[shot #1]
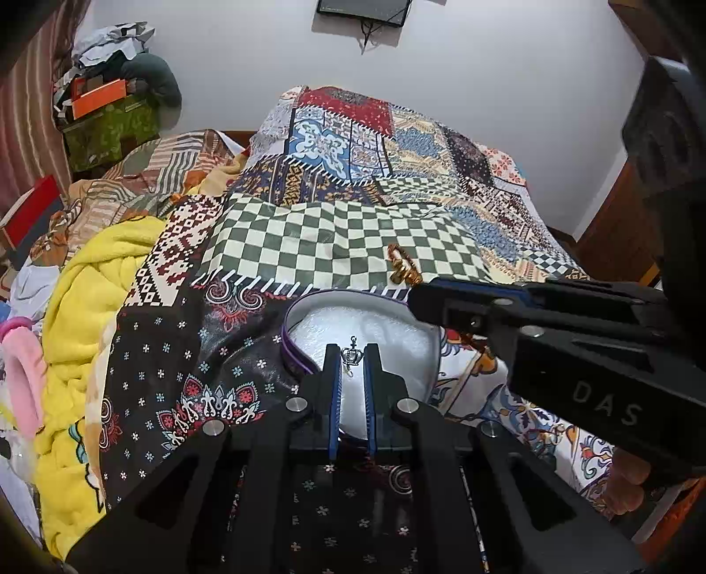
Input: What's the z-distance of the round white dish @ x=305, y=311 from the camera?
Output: 6.6 inches
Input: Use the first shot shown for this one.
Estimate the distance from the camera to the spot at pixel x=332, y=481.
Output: 4.7 inches
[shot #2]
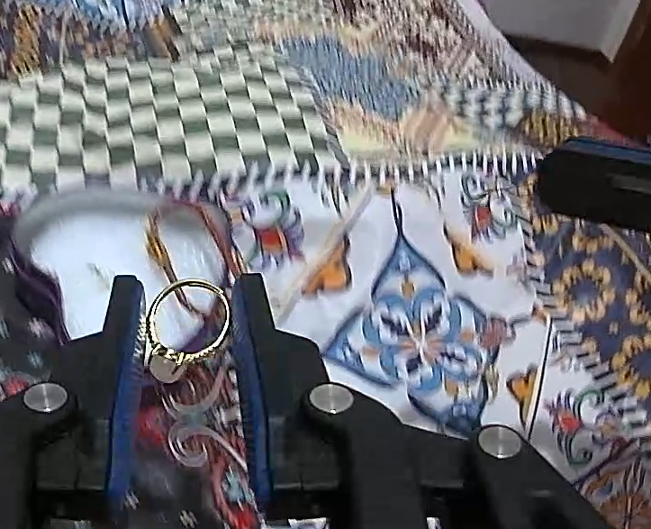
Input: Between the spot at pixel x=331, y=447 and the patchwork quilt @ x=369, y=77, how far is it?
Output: 15.1 inches
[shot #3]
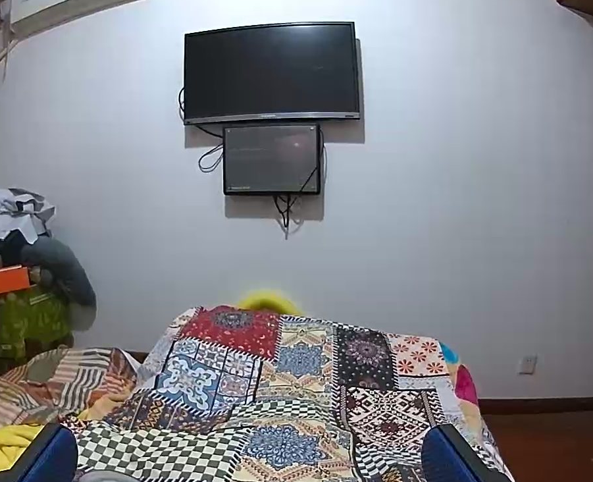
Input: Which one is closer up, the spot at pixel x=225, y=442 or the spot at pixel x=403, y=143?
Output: The spot at pixel x=225, y=442
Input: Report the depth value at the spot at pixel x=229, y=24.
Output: 64.8 inches
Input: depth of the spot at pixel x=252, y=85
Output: 63.2 inches
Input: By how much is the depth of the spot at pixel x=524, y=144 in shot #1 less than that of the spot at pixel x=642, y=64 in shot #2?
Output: 23.9 inches
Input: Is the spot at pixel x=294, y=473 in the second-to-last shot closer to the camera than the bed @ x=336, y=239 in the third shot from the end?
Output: Yes
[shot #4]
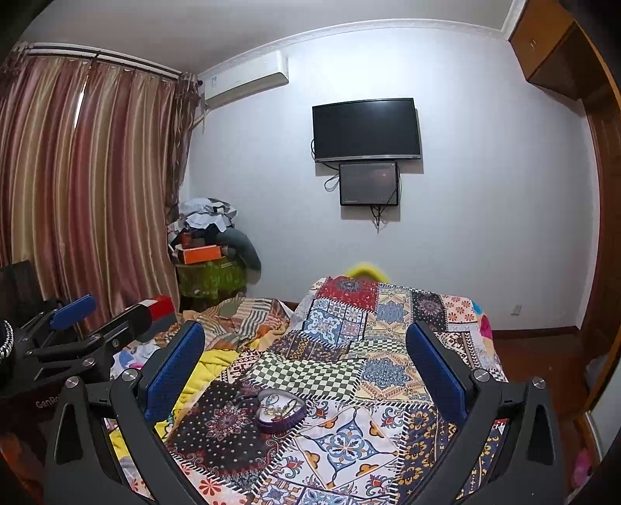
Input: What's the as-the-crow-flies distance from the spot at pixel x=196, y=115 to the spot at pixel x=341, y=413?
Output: 103.9 inches
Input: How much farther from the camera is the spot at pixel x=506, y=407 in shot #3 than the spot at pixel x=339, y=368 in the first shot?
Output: 62.0 inches
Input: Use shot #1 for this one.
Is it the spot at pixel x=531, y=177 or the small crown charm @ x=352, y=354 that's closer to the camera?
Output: The small crown charm @ x=352, y=354
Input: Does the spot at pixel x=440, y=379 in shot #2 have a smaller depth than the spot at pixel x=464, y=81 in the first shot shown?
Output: Yes
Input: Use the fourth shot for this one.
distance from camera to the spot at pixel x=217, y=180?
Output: 79.4 inches
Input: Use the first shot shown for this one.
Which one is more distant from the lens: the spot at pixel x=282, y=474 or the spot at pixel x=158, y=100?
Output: The spot at pixel x=158, y=100
